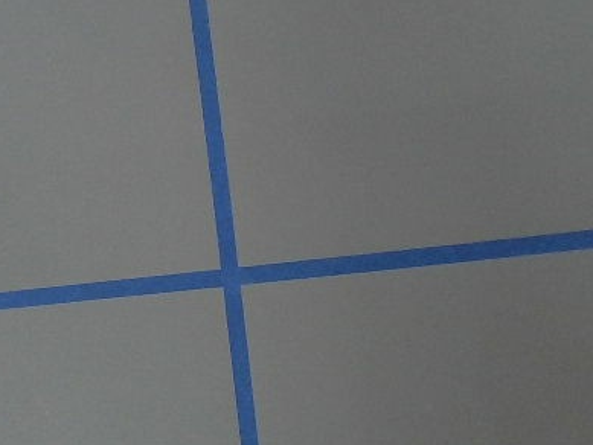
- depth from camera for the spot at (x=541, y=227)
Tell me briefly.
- About 39 centimeters from the camera.
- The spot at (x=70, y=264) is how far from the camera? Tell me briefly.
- The camera is 40 centimeters from the spot at (x=70, y=264).
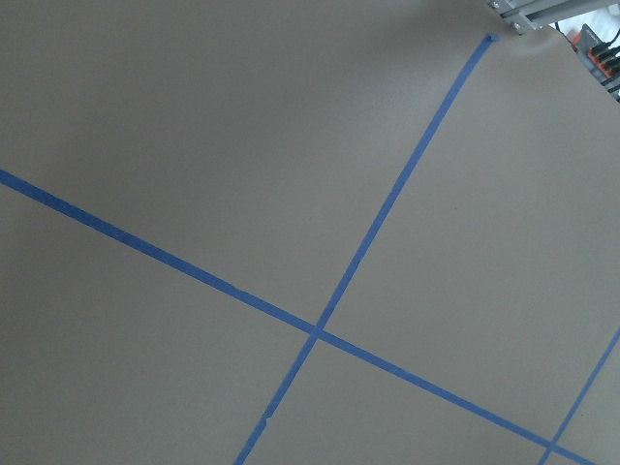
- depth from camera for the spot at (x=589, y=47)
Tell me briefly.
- About 59 centimeters from the camera.
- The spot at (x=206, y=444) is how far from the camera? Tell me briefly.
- The camera is 44 centimeters from the spot at (x=206, y=444).
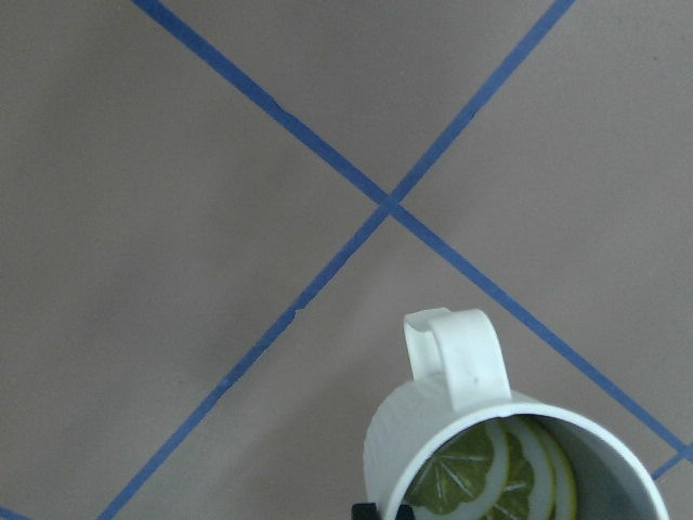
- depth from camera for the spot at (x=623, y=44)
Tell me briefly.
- About 32 centimeters from the camera.
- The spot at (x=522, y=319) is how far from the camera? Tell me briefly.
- The camera is 40 centimeters from the spot at (x=522, y=319).
